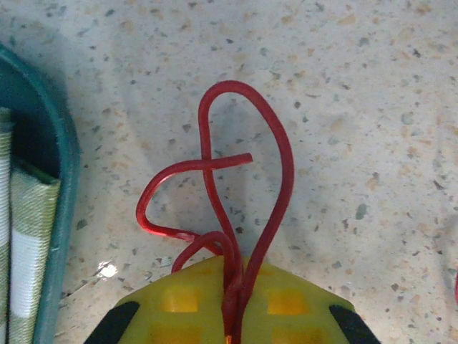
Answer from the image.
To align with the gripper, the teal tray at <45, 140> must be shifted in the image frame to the right.
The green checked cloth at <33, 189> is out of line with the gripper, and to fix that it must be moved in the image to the right.
